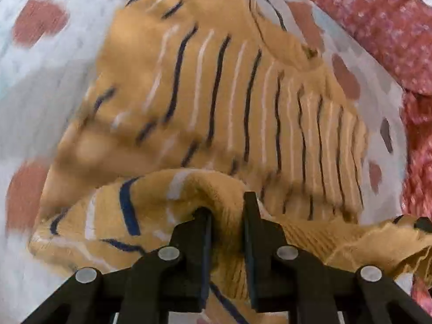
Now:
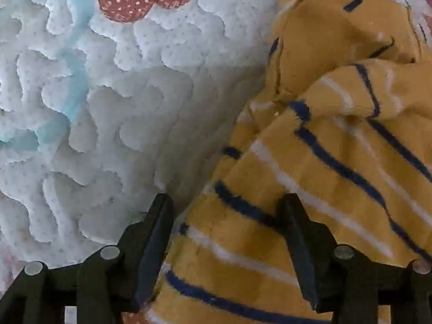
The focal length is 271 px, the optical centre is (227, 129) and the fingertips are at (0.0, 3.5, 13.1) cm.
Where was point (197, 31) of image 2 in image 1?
[67, 44]
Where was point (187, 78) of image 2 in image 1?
[58, 73]
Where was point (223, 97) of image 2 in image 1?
[79, 81]
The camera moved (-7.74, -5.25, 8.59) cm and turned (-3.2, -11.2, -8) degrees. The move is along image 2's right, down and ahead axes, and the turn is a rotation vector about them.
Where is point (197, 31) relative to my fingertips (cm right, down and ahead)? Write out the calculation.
Same point in image 1: (67, 44)
Lens distortion: too large to triangulate
Depth ≈ 15.0 cm
Right of the camera ≈ -1.7 cm
Down from the camera ≈ -5.7 cm
Offset = (right, down, depth) − fingertips = (-1.7, -5.7, 15.0) − (0.0, 3.5, 13.1) = (-1.7, -9.2, 1.9) cm
Between the fingers? no
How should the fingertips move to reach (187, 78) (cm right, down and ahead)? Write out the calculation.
Same point in image 1: (58, 73)
Lens distortion: too large to triangulate
Depth ≈ 14.2 cm
Right of the camera = (x − centre x) × depth / focal length = (187 − 227) × 14.2 / 271 = -2.1 cm
Down from the camera = (y − centre y) × depth / focal length = (78 − 129) × 14.2 / 271 = -2.7 cm
Offset = (right, down, depth) − fingertips = (-2.1, -2.7, 14.2) − (0.0, 3.5, 13.1) = (-2.1, -6.2, 1.1) cm
Between the fingers? no
